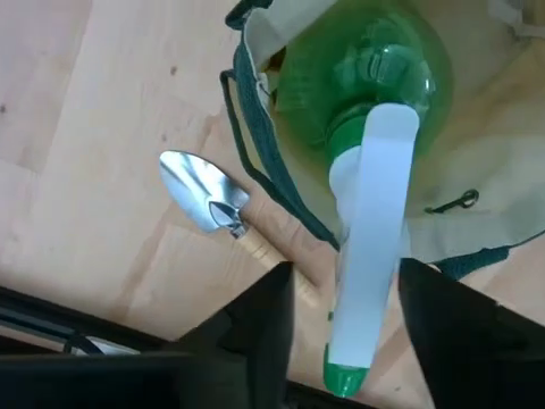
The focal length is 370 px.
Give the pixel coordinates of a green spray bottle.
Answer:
[358,68]

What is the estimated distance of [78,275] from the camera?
0.325 meters

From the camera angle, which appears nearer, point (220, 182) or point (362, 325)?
point (362, 325)

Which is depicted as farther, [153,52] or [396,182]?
[153,52]

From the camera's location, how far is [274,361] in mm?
77

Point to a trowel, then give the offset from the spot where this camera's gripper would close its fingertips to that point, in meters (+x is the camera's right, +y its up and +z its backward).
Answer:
(207,195), offset (-0.070, 0.027, -0.180)

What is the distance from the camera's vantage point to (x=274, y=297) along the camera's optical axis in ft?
0.260

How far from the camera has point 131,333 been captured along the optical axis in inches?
13.57

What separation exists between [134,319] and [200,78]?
226 millimetres

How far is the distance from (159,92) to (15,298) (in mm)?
218

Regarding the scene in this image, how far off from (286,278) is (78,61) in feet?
0.757

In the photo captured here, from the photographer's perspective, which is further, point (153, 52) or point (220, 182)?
point (220, 182)

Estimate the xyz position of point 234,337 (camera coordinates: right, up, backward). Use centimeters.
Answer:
(-0.6, -2.3, -6.3)

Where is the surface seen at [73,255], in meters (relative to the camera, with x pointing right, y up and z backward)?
(-0.161, -0.041, -0.315)

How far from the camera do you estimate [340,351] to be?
106 millimetres

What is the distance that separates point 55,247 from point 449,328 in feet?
1.049

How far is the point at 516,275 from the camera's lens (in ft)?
1.061

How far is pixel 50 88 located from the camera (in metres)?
0.256

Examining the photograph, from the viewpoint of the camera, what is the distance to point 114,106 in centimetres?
26.1
